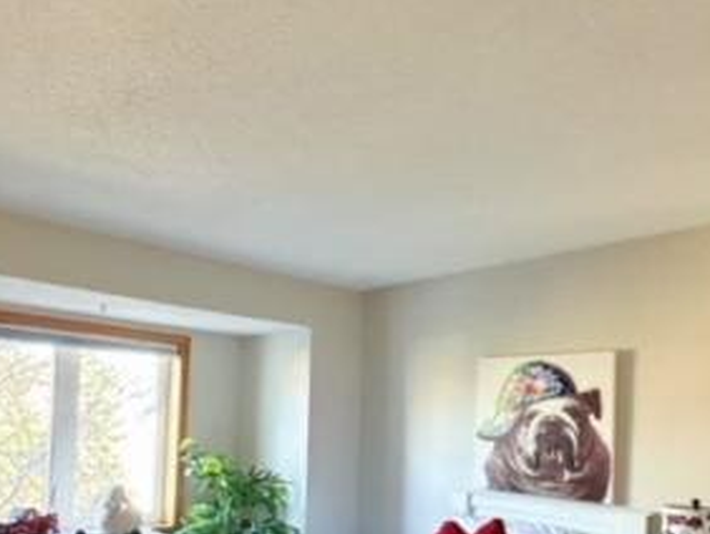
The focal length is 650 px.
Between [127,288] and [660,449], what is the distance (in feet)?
8.59

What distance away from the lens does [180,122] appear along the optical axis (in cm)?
209

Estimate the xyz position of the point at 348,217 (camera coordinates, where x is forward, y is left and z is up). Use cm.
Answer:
(301, 6, 19)

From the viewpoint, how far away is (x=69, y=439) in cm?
357

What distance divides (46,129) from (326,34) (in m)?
1.00

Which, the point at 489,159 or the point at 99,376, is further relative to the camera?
the point at 99,376

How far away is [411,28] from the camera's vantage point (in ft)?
5.57

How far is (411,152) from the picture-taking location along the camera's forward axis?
2.37 m

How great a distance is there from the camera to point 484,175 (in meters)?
2.59

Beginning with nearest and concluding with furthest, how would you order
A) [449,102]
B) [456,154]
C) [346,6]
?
[346,6]
[449,102]
[456,154]

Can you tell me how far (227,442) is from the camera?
14.3 feet

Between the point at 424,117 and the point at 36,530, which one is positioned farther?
the point at 36,530

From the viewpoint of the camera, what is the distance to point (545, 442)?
338 centimetres

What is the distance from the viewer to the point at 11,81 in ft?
5.96

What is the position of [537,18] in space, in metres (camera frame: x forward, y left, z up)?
(1.69, -0.38, 0.53)

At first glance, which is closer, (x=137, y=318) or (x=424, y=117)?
(x=424, y=117)

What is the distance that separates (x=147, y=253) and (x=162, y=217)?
45 centimetres

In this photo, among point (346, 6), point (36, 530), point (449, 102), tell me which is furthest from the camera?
point (36, 530)

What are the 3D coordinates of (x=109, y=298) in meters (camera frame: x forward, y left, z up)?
(3.18, 1.26, -0.17)

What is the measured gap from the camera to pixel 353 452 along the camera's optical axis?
13.8 feet

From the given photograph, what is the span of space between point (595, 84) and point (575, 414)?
6.07ft

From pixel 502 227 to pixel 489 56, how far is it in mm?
1465

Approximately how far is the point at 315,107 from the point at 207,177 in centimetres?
67
